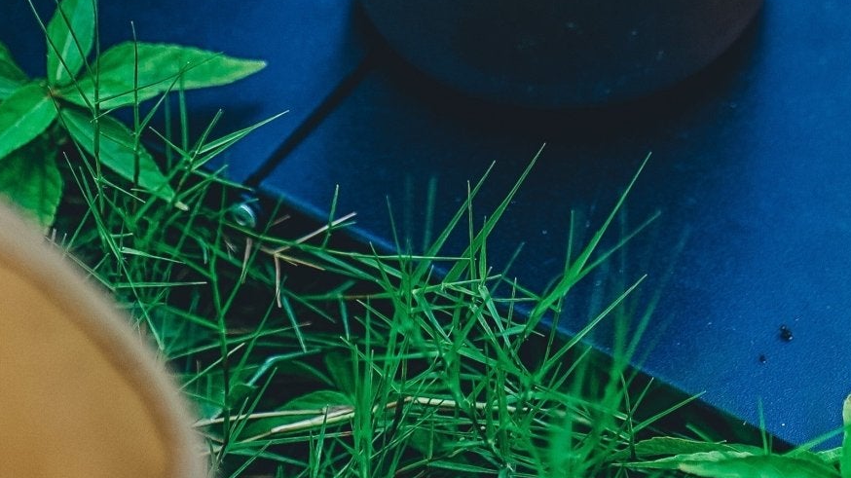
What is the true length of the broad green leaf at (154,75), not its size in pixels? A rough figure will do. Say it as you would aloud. four centimetres
